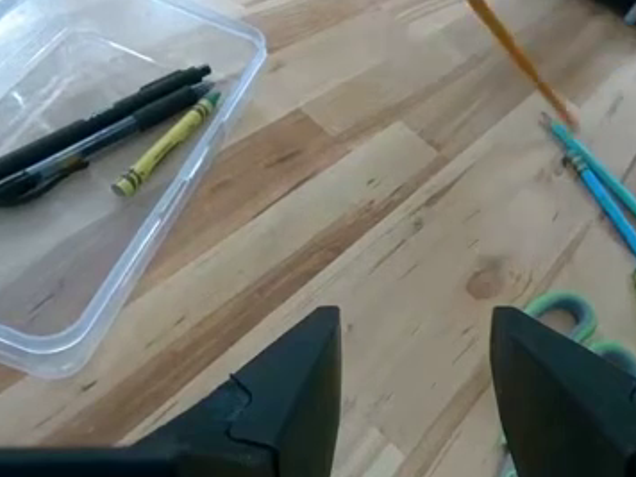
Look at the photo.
Q1. If the photo were flipped vertically, which side would the dark pen at (15, 190) be on, left or right?
A1. left

Q2. Would panning the wrist camera slightly left bring the black pen at (83, 127) nearer the image centre?
A2. yes

